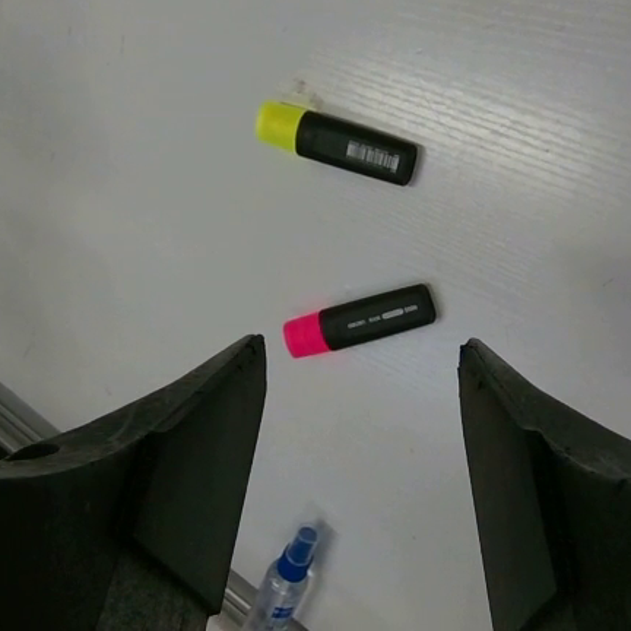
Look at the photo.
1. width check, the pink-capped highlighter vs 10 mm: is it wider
Yes.
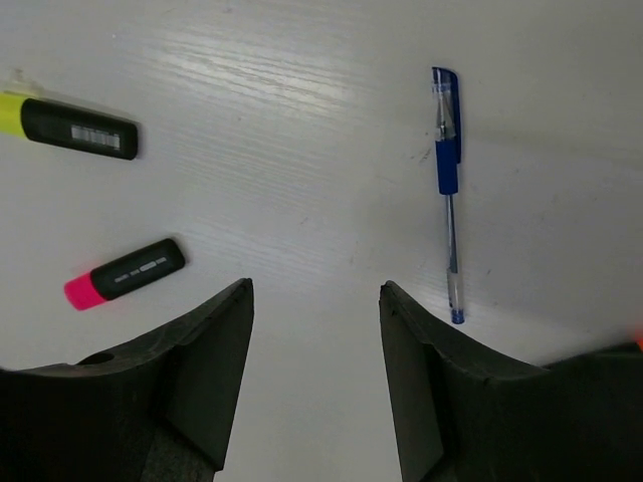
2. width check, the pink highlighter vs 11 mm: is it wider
Yes.
